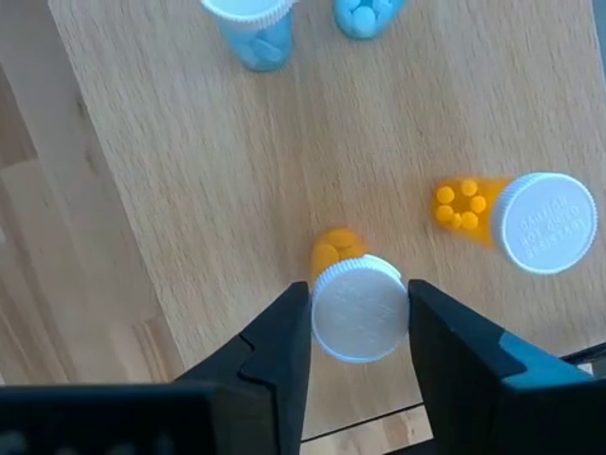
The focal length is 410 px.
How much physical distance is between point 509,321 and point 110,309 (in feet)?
0.904

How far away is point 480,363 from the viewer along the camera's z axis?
6.3cm

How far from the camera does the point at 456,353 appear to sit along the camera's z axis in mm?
71

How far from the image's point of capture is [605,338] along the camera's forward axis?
0.172 m

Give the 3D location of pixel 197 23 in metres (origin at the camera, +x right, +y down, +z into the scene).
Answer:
(-0.038, -0.074, 0.150)

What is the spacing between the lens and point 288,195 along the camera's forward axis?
6.30 inches

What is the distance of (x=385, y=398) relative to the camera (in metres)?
0.176

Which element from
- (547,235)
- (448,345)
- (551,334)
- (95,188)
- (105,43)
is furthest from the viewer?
(95,188)

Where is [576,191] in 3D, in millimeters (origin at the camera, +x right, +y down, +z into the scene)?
(70, -9, 100)

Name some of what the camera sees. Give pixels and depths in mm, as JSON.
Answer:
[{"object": "orange bottle", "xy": [347, 287], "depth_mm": 101}]

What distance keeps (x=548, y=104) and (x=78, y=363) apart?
0.350m

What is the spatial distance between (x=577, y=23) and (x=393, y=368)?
15.7 centimetres

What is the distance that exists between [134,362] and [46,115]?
0.191 m

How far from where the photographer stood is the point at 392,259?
0.540 ft

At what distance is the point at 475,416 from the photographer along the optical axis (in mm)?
65

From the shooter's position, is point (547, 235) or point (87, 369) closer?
point (547, 235)

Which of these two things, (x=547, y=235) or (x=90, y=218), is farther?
(x=90, y=218)

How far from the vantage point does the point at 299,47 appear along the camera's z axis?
15.2cm
